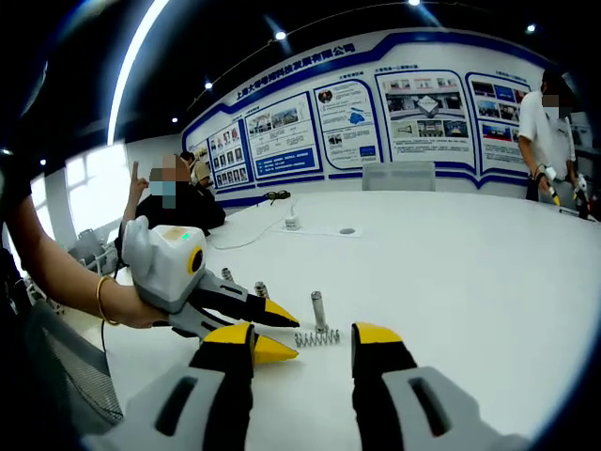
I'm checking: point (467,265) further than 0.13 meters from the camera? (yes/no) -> yes
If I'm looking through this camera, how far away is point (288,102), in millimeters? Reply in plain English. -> In camera coordinates, point (288,102) has a depth of 2195 millimeters.
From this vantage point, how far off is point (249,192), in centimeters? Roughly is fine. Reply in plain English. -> The camera is separated from point (249,192) by 322 centimeters.
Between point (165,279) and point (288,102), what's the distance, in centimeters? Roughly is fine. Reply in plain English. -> Measured point to point, point (165,279) and point (288,102) are 270 centimeters apart.
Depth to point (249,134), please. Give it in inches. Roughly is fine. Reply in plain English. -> Along the camera's viewing axis, point (249,134) is 108 inches out.
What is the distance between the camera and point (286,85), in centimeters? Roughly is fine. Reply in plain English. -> In this image, the depth of point (286,85) is roughly 209 centimeters.
